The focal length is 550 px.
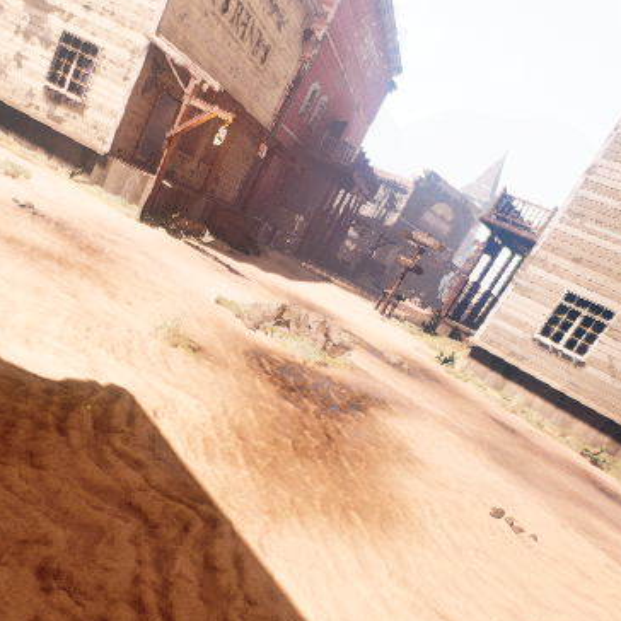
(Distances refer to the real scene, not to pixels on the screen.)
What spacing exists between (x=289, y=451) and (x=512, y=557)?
7.46 ft

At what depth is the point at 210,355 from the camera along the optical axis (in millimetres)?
6067

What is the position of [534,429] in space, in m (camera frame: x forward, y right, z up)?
(13.71, 5.14, -2.87)

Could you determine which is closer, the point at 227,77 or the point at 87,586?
the point at 87,586

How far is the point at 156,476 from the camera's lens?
3198 millimetres

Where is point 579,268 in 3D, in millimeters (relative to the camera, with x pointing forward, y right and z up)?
(16507, 7074, 998)

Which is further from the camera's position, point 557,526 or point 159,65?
point 159,65

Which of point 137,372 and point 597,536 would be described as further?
point 597,536

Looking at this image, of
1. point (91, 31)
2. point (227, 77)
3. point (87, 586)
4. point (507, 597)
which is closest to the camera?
point (87, 586)

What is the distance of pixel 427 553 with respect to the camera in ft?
13.8

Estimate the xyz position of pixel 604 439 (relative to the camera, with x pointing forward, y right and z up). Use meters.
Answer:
(15.67, 7.58, -3.51)

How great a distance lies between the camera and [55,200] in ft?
34.0

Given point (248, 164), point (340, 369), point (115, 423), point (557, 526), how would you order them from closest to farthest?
point (115, 423) < point (557, 526) < point (340, 369) < point (248, 164)

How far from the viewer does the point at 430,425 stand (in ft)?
26.7

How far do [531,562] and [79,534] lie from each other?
4380mm

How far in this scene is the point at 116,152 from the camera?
1513cm

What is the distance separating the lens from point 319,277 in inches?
950

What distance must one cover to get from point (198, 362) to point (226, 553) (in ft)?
9.80

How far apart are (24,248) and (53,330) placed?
94.9 inches

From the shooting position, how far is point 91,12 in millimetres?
14702

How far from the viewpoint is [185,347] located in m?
5.84

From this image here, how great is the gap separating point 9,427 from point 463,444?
6637 mm

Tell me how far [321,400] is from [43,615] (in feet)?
16.1
